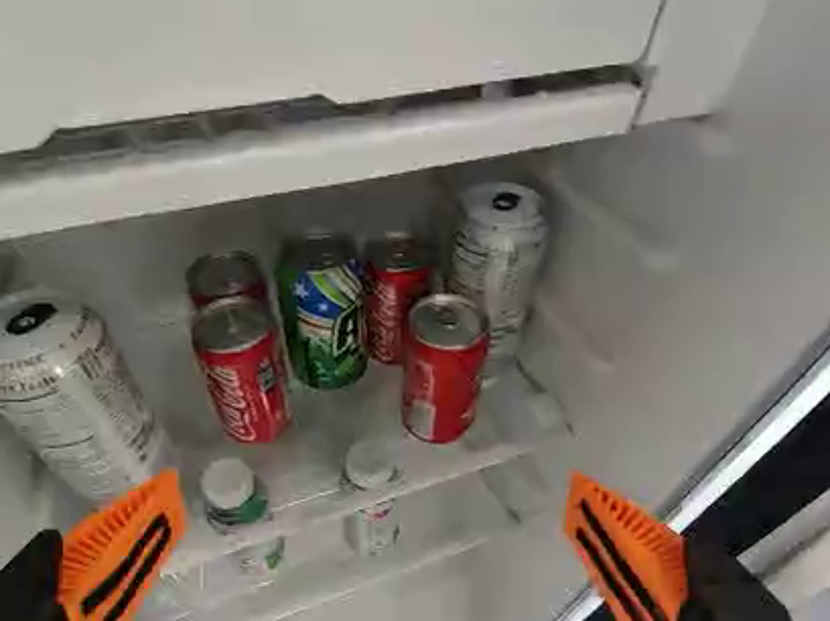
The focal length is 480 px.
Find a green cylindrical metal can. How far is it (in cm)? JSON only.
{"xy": [323, 313], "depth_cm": 33.9}
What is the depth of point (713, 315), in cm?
24.1
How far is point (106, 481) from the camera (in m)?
0.289
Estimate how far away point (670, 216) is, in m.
0.246
